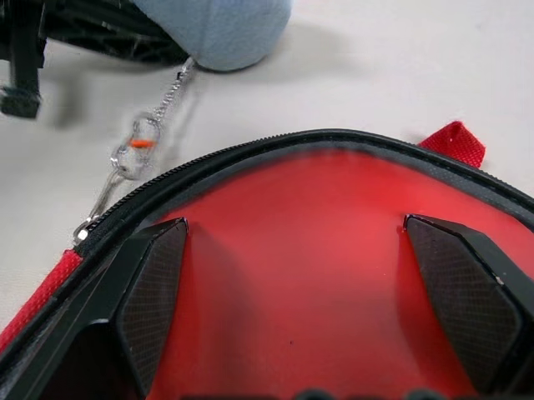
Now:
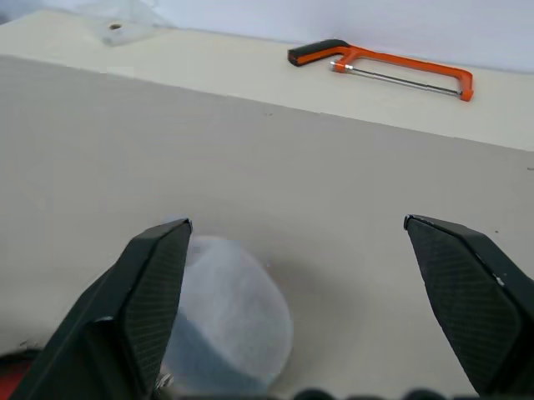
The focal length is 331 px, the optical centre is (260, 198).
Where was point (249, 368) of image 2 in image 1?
out of view
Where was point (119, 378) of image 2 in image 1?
on the gripper
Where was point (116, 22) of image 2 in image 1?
out of view
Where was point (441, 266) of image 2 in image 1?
on the gripper
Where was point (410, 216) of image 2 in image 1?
on the gripper
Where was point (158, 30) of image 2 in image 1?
out of view
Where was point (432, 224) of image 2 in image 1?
on the gripper
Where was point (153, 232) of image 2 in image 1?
on the gripper
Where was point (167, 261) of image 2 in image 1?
on the gripper
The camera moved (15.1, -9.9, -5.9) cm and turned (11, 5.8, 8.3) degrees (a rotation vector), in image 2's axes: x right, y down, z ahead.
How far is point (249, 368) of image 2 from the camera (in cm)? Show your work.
Match in image 1: out of view, so can't triangulate
Estimated depth ~ 13.6 cm
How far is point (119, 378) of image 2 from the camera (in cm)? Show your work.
Match in image 1: it moves with the camera, so can't triangulate
Estimated depth ~ 6.3 cm
